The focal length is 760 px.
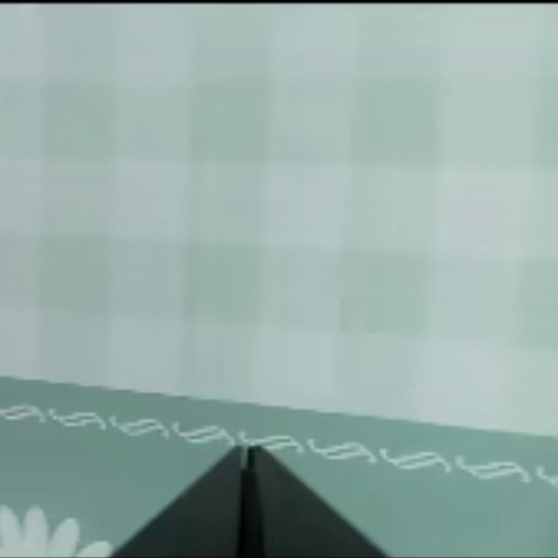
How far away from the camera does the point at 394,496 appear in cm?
38.2

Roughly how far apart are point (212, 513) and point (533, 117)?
0.894 feet

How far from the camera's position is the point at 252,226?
15.25 inches

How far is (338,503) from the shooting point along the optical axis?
1.283 ft

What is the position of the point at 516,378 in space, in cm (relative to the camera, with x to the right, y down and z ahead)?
(11.3, 4.7, 36.4)

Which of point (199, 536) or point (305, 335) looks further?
point (305, 335)

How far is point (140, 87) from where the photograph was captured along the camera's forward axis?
39.4 cm

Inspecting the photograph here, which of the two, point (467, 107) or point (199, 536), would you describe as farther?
point (467, 107)

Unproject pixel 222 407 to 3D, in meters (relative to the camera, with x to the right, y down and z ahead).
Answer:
(-0.030, 0.069, 0.399)

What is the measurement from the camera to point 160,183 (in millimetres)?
396

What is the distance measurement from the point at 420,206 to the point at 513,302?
6.3 cm

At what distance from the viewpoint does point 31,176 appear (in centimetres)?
41.1

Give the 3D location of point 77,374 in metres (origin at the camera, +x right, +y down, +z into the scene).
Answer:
(-0.112, 0.053, 0.415)

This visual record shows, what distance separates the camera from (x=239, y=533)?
0.521ft

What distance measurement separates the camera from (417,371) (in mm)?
374

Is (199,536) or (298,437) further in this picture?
(298,437)

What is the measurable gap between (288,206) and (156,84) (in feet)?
0.307

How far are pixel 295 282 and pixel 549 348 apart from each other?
0.408ft

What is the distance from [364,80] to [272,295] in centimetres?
11.3

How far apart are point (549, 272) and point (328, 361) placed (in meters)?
0.112

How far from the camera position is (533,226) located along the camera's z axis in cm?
35.8
